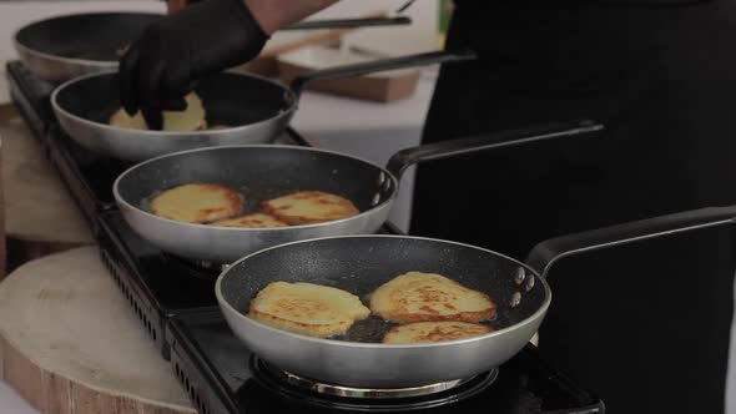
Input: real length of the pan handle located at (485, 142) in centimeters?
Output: 21
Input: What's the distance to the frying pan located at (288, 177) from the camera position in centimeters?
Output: 185
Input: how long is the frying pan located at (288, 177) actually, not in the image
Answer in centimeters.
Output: 48
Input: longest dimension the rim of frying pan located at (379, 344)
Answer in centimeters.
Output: 26
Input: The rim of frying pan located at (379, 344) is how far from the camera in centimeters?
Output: 137
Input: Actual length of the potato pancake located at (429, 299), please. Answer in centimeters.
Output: 10
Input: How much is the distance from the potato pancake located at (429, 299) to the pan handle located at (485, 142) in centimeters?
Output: 29
